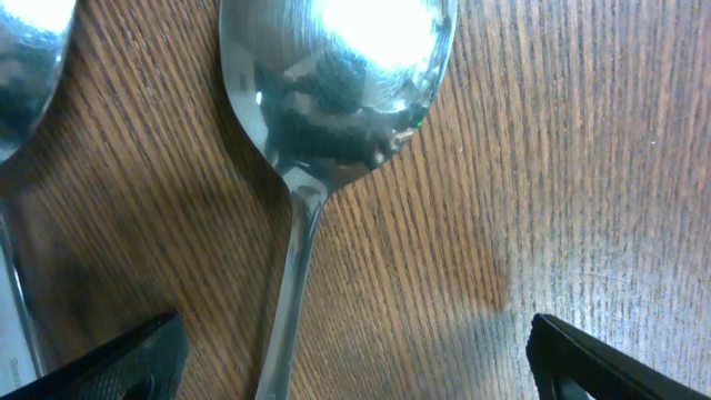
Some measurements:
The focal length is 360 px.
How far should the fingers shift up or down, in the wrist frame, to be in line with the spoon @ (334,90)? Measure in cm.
up: 6.1 cm
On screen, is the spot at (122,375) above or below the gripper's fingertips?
below
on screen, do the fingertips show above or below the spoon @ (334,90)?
below
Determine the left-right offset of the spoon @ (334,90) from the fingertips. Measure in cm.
left: 0.3 cm
